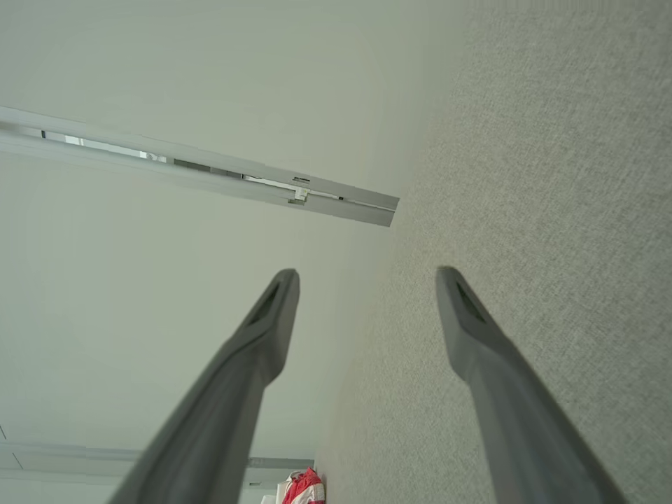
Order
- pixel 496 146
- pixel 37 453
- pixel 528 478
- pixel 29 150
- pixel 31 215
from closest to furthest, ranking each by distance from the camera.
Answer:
pixel 528 478, pixel 496 146, pixel 29 150, pixel 31 215, pixel 37 453

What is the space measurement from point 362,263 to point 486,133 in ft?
1.985

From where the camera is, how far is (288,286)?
0.332ft

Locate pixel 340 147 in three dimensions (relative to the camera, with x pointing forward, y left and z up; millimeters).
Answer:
(707, -10, 214)

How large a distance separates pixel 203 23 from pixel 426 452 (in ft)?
2.295

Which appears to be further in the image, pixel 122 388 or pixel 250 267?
pixel 122 388

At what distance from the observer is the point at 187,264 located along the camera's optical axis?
0.814 m

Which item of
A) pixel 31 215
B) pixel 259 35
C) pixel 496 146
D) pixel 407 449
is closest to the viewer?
pixel 496 146

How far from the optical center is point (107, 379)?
973 millimetres

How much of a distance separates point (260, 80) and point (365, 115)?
0.207 m

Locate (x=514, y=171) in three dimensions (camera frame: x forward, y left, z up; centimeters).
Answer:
(21.4, -11.4, 5.1)

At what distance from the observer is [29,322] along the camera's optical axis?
0.865 meters

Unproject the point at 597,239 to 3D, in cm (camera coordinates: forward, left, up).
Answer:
(15.1, -12.0, 0.6)

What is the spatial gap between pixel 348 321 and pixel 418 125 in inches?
20.55

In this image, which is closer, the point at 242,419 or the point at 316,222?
the point at 242,419

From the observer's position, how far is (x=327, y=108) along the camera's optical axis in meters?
0.668

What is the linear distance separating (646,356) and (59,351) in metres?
1.175

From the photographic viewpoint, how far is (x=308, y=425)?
113.4 cm

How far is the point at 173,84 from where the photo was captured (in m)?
0.633

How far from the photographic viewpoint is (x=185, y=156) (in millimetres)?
695

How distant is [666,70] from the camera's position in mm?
130

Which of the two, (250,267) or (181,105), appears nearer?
(181,105)

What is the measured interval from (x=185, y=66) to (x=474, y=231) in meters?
0.611
